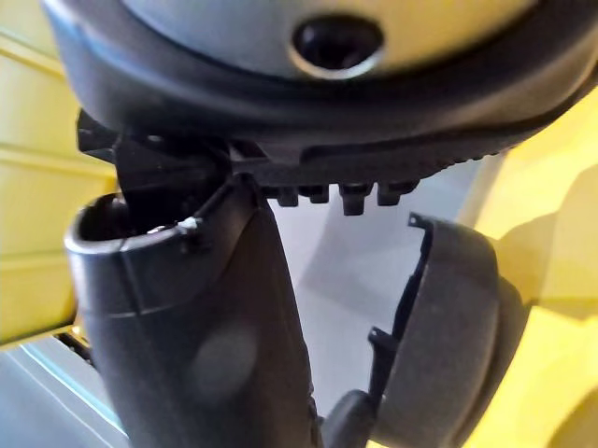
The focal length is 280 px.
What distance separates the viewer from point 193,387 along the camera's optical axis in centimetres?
6.0

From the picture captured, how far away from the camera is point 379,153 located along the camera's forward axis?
0.214ft

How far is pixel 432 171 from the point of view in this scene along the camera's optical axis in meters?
0.072

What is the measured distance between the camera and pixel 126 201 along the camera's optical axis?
62 millimetres

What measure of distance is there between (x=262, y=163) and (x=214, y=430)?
0.063m

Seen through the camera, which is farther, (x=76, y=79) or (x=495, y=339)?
(x=495, y=339)

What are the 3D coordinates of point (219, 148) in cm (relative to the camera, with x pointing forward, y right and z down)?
(6.3, -1.9, -1.8)

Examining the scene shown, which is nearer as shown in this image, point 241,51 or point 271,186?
point 241,51

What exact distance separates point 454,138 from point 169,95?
58mm

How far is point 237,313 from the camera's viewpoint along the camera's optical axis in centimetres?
6.2

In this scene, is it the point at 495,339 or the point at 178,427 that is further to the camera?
the point at 495,339

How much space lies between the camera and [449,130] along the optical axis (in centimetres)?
5.6

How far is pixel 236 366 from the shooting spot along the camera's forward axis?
2.49 inches

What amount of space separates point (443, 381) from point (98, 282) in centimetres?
11.9

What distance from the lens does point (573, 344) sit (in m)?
0.098

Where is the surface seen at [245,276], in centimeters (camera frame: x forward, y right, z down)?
(6.4, -1.4, 1.1)

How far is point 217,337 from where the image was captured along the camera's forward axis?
60 millimetres

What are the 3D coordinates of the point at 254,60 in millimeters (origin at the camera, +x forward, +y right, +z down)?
(48, -9, -29)

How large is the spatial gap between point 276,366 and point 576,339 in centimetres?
10.6

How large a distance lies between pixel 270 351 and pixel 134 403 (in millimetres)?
31

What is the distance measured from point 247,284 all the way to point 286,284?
0.019 metres
